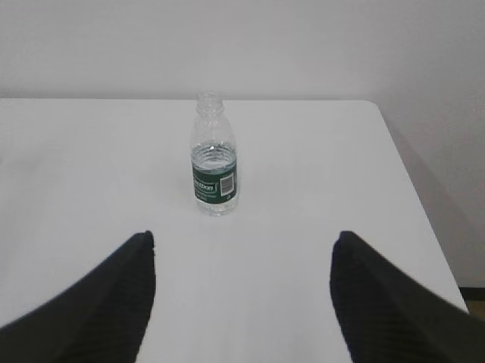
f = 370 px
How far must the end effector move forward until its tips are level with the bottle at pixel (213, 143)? Approximately 33.5 centimeters
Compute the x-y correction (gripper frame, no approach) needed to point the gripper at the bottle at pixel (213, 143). Left: 2.8 centimeters and down: 9.0 centimeters
